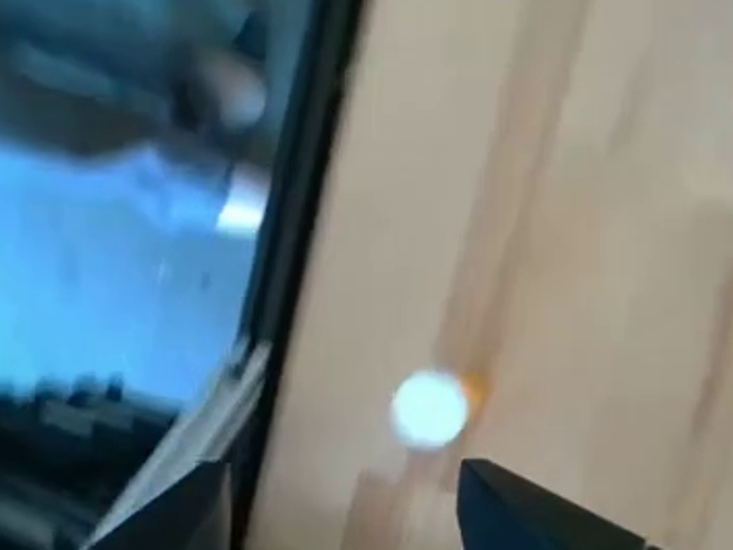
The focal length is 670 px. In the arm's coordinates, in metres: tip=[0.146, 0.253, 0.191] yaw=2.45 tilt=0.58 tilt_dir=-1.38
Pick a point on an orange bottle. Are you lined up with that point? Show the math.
Orange bottle: pixel (430, 405)
Spot straight below the gripper: (527, 407)
Error right in the image ~ -0.025 m
Error up in the image ~ 0.004 m
Image right, in the arm's axes = (cos(yaw), sin(yaw)) = (cos(2.45), sin(2.45)) = (-0.770, 0.638)
Image up, in the arm's axes = (-sin(yaw), cos(yaw)) = (-0.638, -0.770)
Move = error right * image right + error up * image up = -0.025 * (-0.770, 0.638) + 0.004 * (-0.638, -0.770) = (0.017, -0.019) m
Goal = tip + move = (0.146, 0.253) + (0.017, -0.019) = (0.163, 0.234) m
Length of the move = sqrt(0.017**2 + (-0.019)**2) = 0.025 m
Lined up (within 0.02 m)? 0.025 >= 0.02, so no
